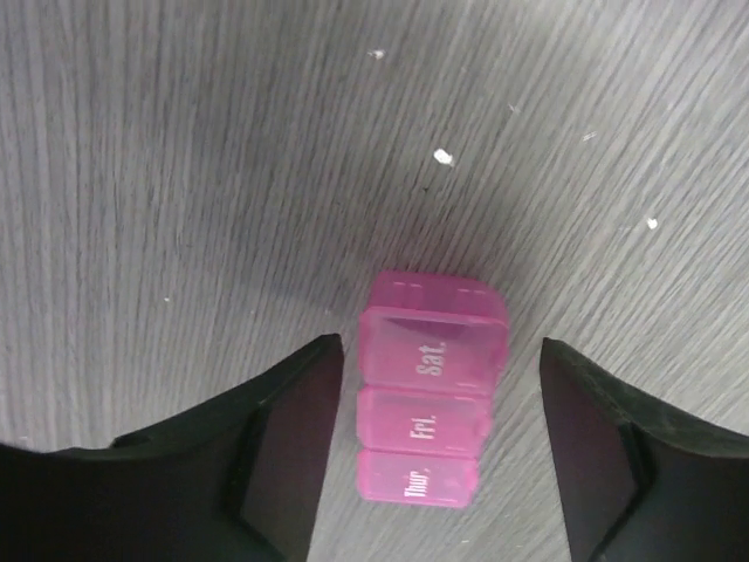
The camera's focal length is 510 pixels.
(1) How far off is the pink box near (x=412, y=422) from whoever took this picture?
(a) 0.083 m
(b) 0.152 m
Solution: b
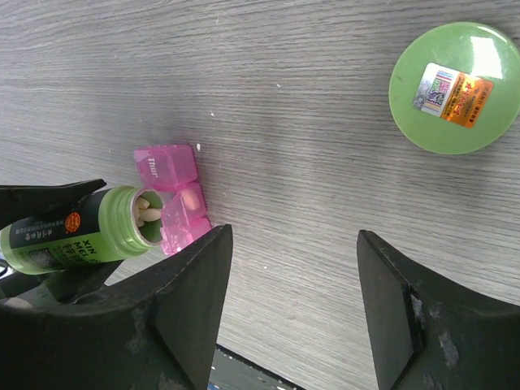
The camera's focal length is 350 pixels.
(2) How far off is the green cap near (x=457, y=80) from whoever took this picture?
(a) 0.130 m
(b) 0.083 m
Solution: a
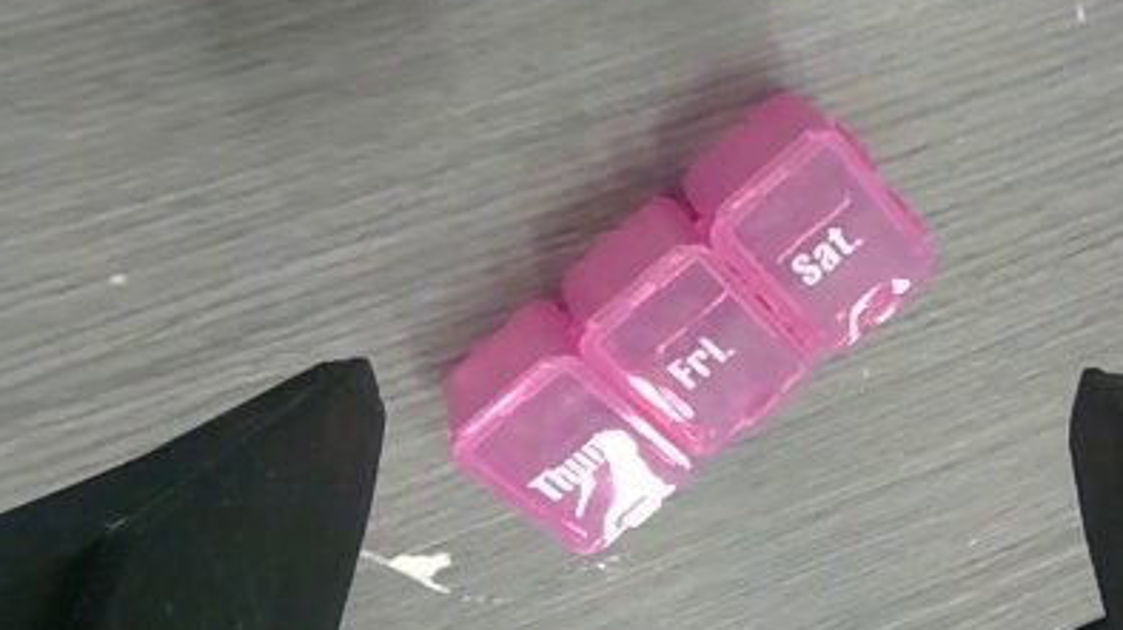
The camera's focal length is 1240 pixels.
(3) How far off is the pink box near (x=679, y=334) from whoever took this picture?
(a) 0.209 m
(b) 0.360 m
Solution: a
